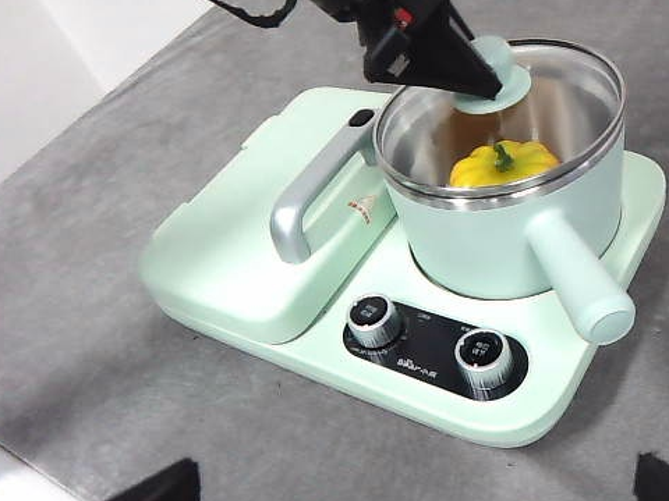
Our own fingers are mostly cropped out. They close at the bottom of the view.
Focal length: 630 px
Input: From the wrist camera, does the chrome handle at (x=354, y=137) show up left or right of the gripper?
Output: To center on the chrome handle at (x=354, y=137), the arm must translate left.
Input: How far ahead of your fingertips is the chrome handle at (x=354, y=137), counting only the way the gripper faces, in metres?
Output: The forward distance from the fingertips along the gripper's pointing direction to the chrome handle at (x=354, y=137) is 0.372 m.
